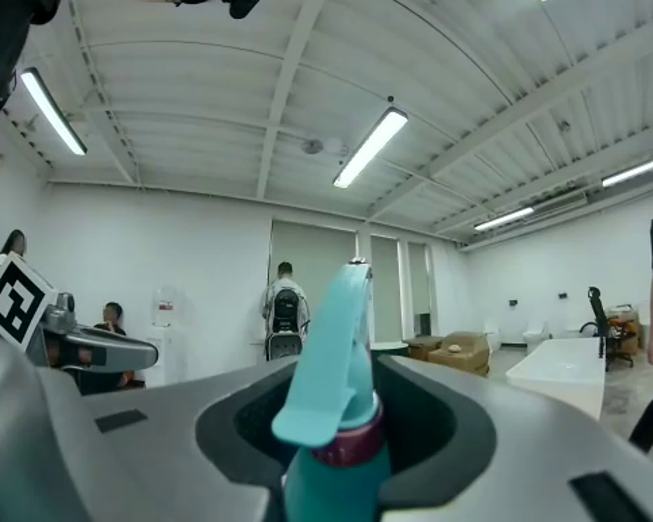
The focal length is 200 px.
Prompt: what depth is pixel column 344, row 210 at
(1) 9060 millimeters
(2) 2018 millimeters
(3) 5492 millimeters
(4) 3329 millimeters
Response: (4)

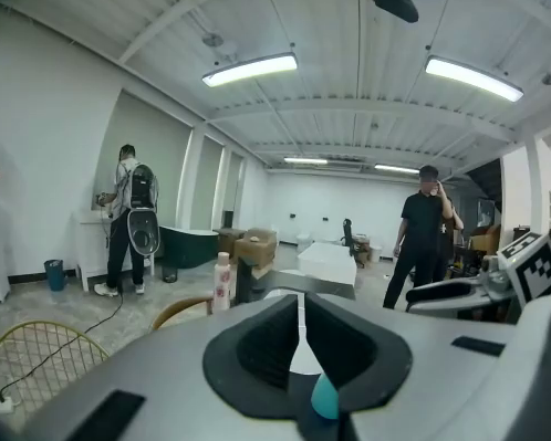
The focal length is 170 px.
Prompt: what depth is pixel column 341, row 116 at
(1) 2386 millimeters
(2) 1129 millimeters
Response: (1)

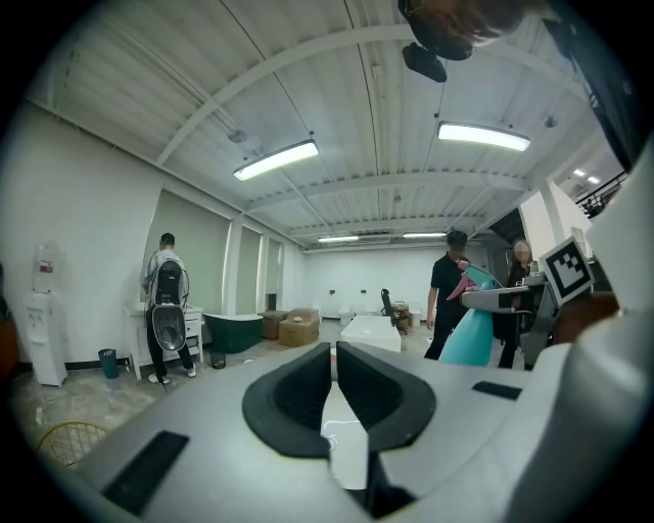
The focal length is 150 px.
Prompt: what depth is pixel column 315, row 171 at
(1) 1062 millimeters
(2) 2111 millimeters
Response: (2)

